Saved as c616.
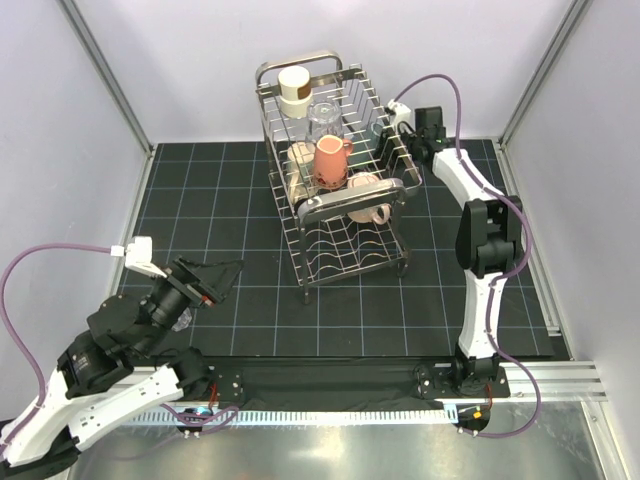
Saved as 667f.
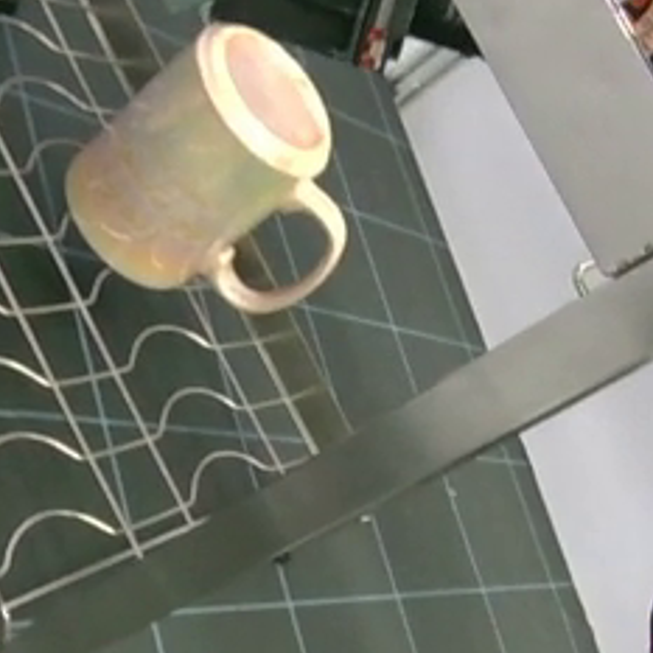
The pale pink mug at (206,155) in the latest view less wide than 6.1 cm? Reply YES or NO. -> NO.
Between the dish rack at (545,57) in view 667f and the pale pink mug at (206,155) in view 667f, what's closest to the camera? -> Should be the dish rack.
